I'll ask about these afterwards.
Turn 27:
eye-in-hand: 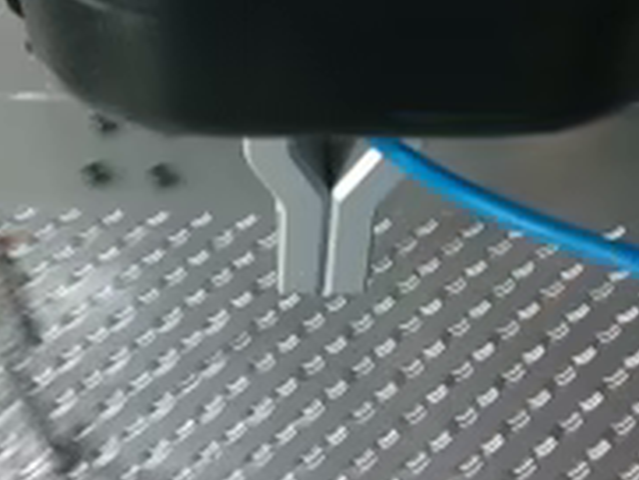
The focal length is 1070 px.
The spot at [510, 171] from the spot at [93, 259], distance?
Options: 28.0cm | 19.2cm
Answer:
19.2cm
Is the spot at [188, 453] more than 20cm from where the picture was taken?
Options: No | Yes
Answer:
Yes
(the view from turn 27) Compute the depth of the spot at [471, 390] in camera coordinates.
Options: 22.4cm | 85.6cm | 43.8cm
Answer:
43.8cm
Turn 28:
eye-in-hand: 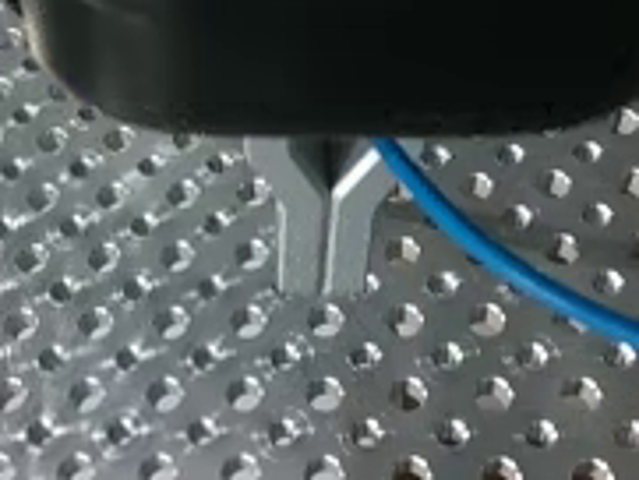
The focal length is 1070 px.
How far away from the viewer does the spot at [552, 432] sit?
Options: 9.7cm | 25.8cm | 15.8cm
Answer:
25.8cm
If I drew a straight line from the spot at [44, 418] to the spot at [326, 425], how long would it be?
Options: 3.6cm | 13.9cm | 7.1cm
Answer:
7.1cm
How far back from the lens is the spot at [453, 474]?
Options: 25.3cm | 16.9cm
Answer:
25.3cm
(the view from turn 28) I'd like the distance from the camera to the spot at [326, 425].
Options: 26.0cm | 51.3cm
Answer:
26.0cm
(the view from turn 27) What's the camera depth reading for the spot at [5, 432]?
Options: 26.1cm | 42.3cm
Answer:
42.3cm
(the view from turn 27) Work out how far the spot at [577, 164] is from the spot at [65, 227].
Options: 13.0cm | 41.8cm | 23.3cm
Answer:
23.3cm
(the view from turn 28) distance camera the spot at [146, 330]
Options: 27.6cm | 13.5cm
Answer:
27.6cm
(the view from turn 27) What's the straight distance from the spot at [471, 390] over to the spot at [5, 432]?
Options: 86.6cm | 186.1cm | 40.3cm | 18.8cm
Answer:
18.8cm
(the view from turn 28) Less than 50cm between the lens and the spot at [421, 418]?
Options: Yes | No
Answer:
Yes
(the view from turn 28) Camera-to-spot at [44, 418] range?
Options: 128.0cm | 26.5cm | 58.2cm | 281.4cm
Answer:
26.5cm
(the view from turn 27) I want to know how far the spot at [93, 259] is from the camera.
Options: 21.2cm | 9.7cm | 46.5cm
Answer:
46.5cm
